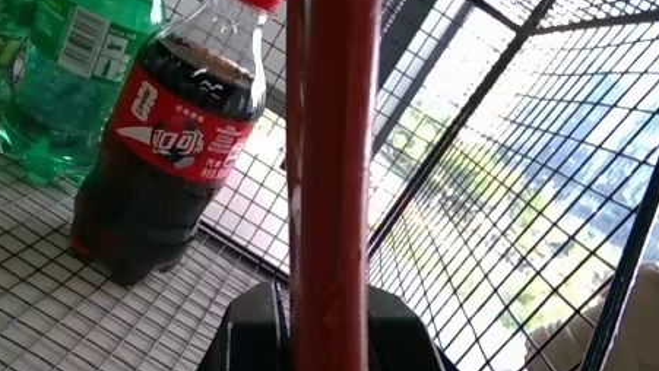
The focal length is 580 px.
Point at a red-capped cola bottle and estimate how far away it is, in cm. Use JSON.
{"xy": [168, 121], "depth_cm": 23.8}
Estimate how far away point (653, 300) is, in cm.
37.7
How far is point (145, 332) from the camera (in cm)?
25.6
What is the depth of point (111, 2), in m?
0.27
